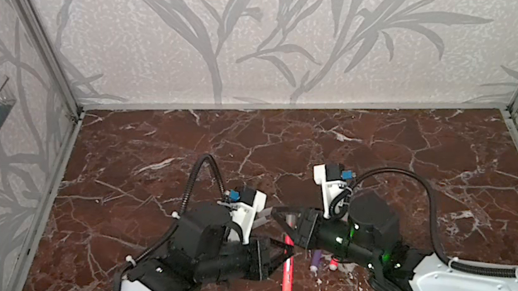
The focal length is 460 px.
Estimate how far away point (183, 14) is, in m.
1.06
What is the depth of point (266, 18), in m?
1.08
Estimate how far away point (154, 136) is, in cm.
118.0
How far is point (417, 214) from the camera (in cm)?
103.1
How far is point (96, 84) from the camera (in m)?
1.22
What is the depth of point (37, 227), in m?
1.06
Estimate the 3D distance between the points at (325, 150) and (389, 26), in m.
0.33
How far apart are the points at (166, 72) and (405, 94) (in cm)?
63.9
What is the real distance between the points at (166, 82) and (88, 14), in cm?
25.4
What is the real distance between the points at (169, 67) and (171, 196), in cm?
34.3
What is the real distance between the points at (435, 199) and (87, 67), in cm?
90.8
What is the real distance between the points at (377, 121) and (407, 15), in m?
0.28
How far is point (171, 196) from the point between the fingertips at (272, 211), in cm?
33.2
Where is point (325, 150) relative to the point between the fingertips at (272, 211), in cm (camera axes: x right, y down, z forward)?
13.0, -10.6, 33.1
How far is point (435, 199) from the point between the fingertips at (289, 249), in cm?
44.1
